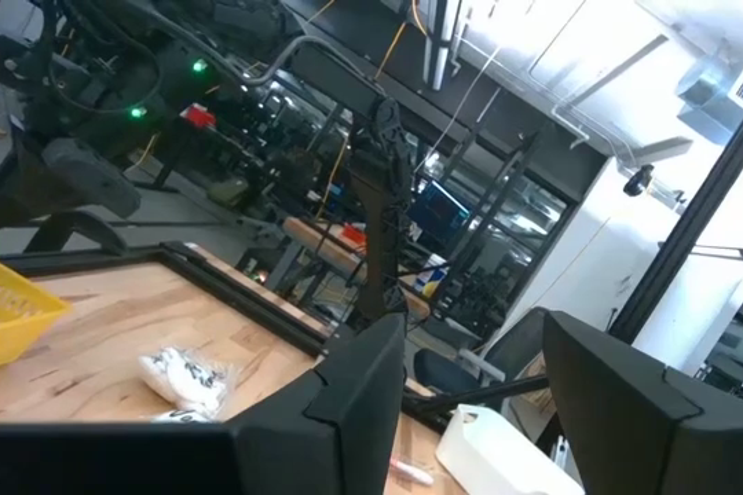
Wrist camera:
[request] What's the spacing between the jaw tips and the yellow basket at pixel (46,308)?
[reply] About 427 mm straight-line.
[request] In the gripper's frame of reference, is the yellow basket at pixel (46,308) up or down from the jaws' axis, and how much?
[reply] You'd move 115 mm down.
